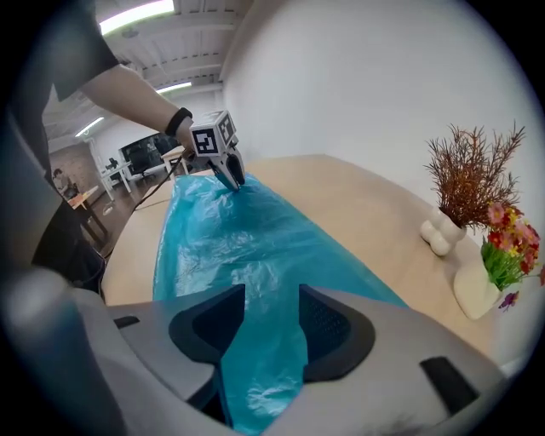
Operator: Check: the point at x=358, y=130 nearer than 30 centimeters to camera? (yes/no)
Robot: No.
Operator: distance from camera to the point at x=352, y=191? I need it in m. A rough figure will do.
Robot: 0.37 meters.
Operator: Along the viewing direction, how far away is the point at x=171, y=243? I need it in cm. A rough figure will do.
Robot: 21 centimeters.
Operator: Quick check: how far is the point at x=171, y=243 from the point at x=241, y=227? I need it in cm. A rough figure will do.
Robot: 14 centimeters.
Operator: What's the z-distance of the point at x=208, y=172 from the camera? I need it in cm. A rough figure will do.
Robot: 52 centimeters.
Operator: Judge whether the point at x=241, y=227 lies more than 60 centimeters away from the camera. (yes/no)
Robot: No.
